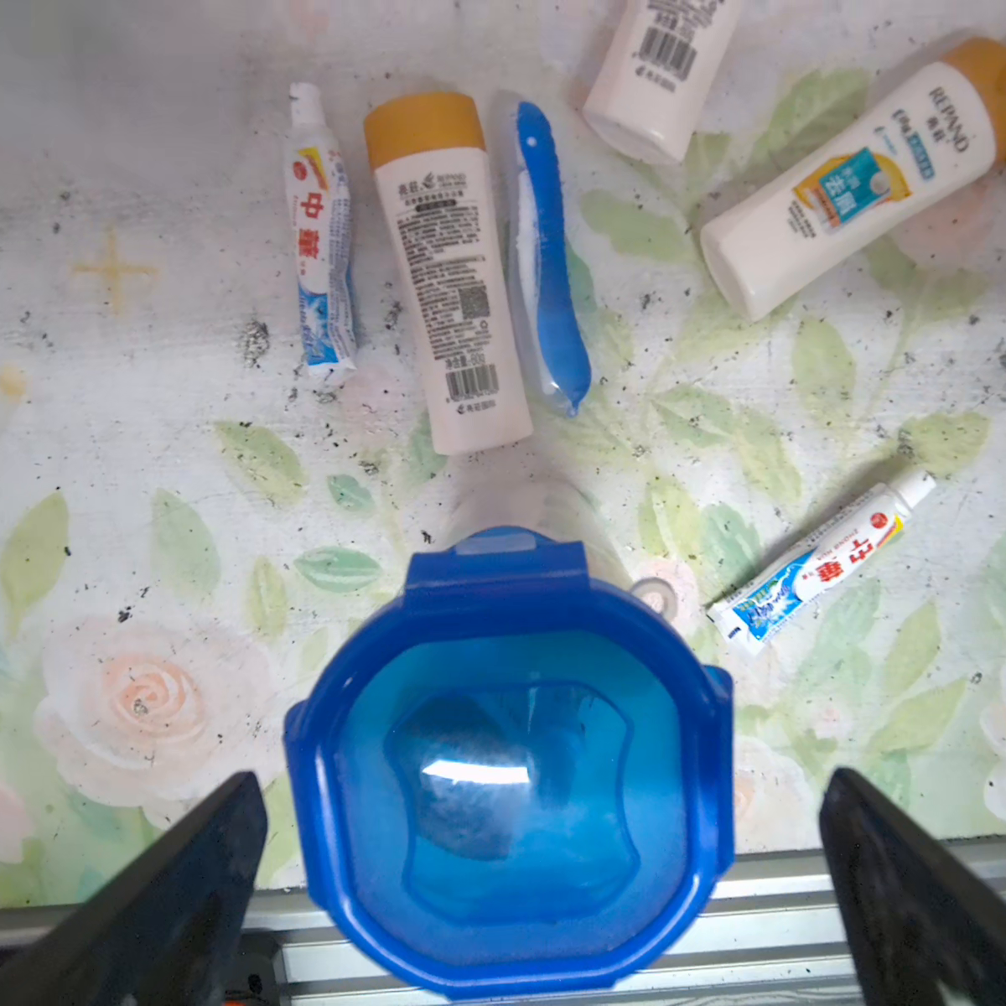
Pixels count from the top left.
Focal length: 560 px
**Question:** What would you say the width of the small bottle is? Answer in mm. A rough figure will do. Reply in plain English.
**Answer:** Close to 37 mm.

**Question:** Say the depth of the toothbrush. Answer in mm. A rough figure will do. Reply in plain English.
**Answer:** 213 mm, roughly.

**Question:** Give me the depth of the small bottle. Answer in mm. A rough figure will do. Reply in plain English.
**Answer:** About 202 mm from the camera.

